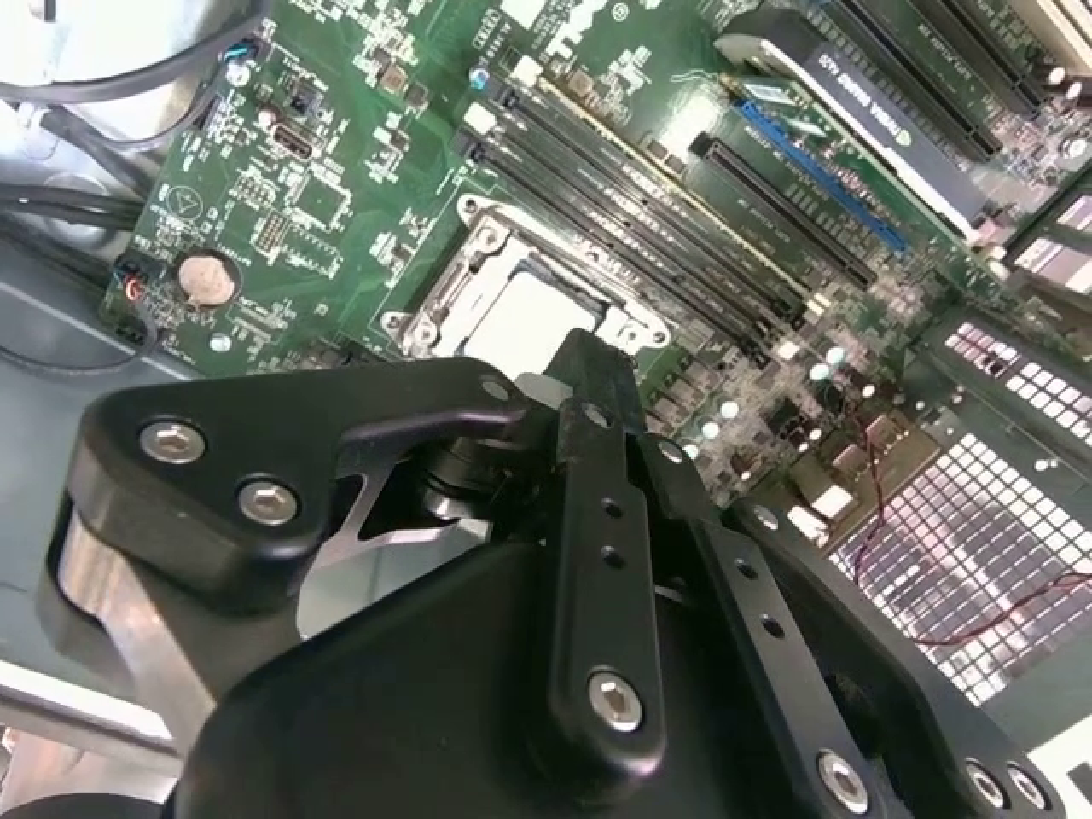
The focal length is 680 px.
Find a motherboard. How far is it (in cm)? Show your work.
Pixel: (748, 191)
Opposite edges: (128, 249), (1004, 249)
Size in pixels = 1004 − 128 = 876 px
Actual size ≈ 30.4 cm
Depth = focal length × actual size ÷ size in pixels = 680 × 30.4 ÷ 876 = 23.6 cm
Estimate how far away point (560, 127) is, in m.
0.240
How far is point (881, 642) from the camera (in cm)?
9.7
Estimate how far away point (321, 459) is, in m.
0.082
